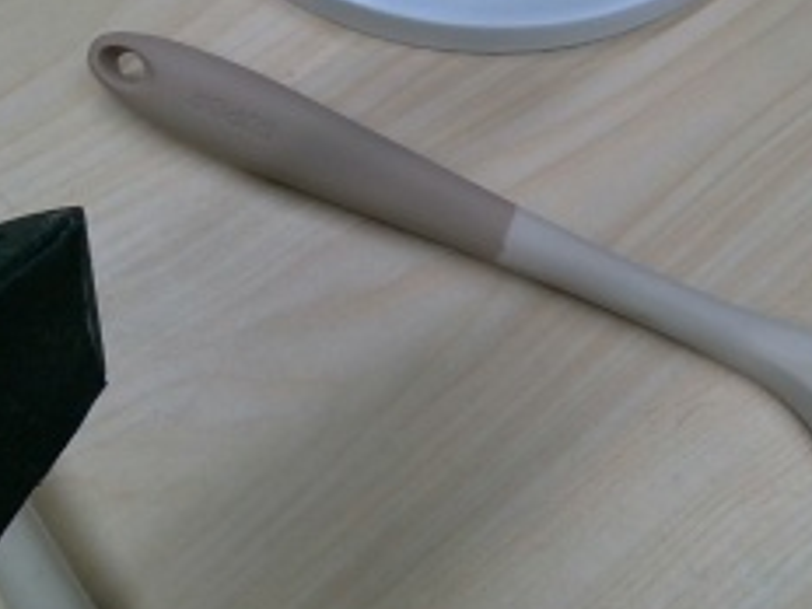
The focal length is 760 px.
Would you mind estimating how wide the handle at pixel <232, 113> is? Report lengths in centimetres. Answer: Just about 2.1 centimetres.
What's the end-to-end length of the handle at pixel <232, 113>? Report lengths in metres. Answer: My estimate is 0.116 metres.
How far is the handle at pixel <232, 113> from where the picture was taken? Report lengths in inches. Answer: 7.5 inches, roughly.
